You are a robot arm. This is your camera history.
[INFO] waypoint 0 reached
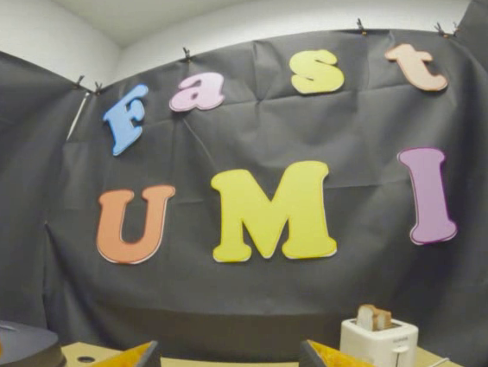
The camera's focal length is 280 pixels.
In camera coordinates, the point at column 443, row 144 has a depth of 70.1 cm.
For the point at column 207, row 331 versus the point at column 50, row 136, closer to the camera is the point at column 207, row 331.
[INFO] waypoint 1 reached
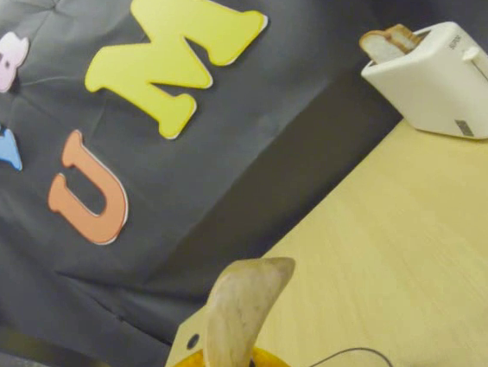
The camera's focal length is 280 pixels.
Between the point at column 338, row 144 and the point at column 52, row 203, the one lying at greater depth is the point at column 52, row 203.
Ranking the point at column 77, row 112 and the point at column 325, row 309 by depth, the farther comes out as the point at column 77, row 112.
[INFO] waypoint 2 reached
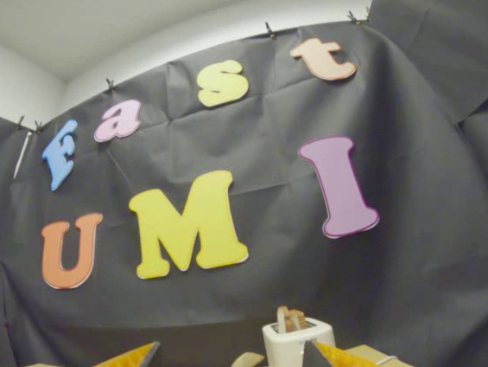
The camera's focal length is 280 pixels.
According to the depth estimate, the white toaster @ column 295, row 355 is 40.1 cm from the camera.
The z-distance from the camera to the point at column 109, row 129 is 111.8 cm.
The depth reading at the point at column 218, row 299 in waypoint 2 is 68.3 cm.
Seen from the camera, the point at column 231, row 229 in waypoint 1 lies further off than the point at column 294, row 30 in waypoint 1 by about 21.7 cm.
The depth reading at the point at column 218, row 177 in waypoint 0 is 89.9 cm.
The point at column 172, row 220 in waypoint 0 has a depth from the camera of 88.8 cm.
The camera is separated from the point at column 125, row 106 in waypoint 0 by 125.5 cm.
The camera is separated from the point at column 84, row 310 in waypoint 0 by 83.8 cm.
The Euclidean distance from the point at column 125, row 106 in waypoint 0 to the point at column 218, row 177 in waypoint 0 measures 73.4 cm.
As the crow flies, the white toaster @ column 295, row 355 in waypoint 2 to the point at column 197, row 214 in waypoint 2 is 52.2 cm.
